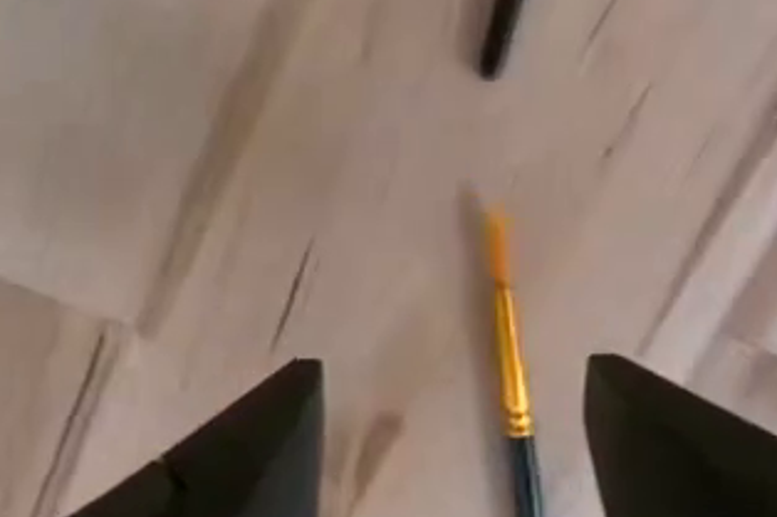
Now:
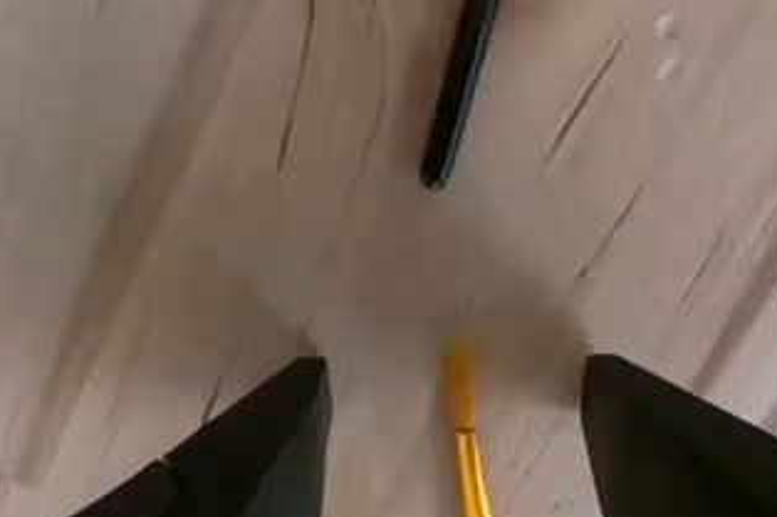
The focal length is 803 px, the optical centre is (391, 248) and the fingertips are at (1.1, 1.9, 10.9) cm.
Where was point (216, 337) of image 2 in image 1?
[310, 205]
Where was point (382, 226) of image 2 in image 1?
[447, 111]
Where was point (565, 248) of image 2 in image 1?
[593, 131]
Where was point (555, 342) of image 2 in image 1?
[581, 210]
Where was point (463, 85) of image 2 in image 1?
out of view
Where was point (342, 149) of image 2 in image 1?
[416, 48]
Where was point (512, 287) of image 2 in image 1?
[552, 162]
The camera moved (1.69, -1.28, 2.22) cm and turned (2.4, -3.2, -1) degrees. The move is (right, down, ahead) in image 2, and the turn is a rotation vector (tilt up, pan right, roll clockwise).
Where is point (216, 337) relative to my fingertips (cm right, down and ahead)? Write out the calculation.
Same point in image 1: (310, 205)
Lens distortion: small
Without the rotation = (310, 205) rotated by (-2.4, 3.2, 1) degrees = (356, 238)
Shift in x = 356 - 216 = 140 px
Pixels from centre = 356 - 391 = -35 px
Depth = (focal length * move right - pixels from centre * move ahead) / shift = (803 * 1.69 - (-35) * 2.22) / 140 = (1357.07 - (-77.7)) / 140 = 1434.77 / 140 = 10.2 cm
Right of the camera = (x - centre x) * depth / focal length = (216 - 391) * 10.2 / 803 = -2.2 cm
Down from the camera = (y - centre y) * depth / focal length = (337 - 248) * 10.2 / 803 = 1.1 cm
From the fingertips = (right, down, depth) - fingertips = (-2.2, 1.1, 10.2) - (1.1, 1.9, 10.9) = (-3.3, -0.8, -0.7) cm
Between the fingers? maybe
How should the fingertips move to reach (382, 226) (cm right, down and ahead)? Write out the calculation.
Same point in image 1: (447, 111)
Lens distortion: small
Without the rotation = (447, 111) rotated by (-2.4, 3.2, 1) degrees = (494, 146)
Shift in x = 494 - 382 = 112 px
Pixels from centre = 494 - 391 = 103 px
Depth = (focal length * move right - pixels from centre * move ahead) / shift = (803 * 1.69 - 103 * 2.22) / 112 = (1357.07 - 228.66) / 112 = 1128.41 / 112 = 10.1 cm
Right of the camera = (x - centre x) * depth / focal length = (382 - 391) * 10.1 / 803 = -0.1 cm
Down from the camera = (y - centre y) * depth / focal length = (226 - 248) * 10.1 / 803 = -0.3 cm
From the fingertips = (right, down, depth) - fingertips = (-0.1, -0.3, 10.1) - (1.1, 1.9, 10.9) = (-1.2, -2.2, -0.8) cm
Between the fingers? no
